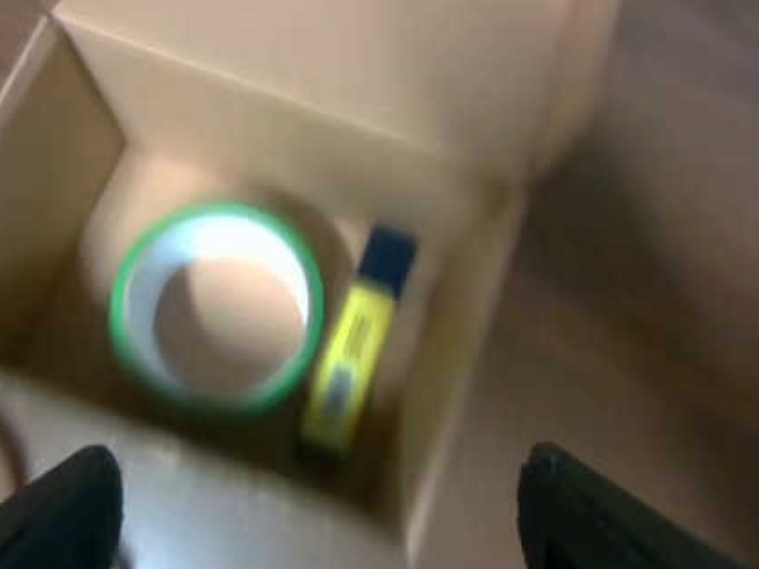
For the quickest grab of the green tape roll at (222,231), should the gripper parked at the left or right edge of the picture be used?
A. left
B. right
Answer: A
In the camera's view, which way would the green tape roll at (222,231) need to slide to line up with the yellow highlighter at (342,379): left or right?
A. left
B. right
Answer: B
